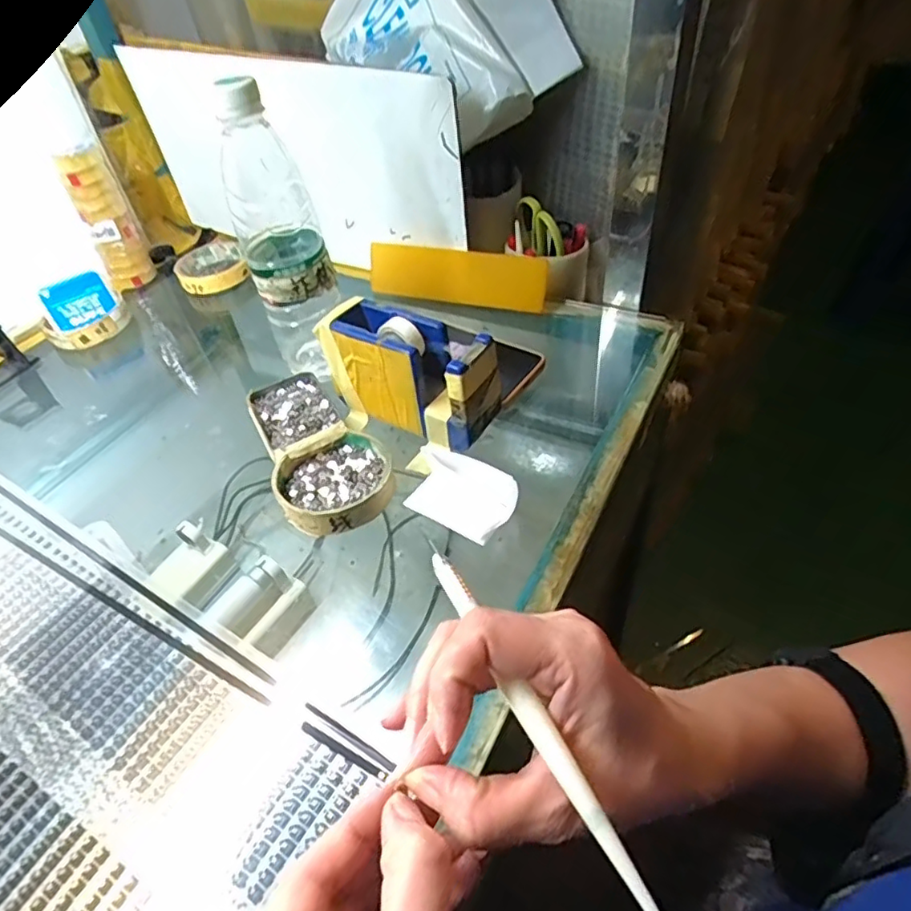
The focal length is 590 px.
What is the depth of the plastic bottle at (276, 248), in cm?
45.8
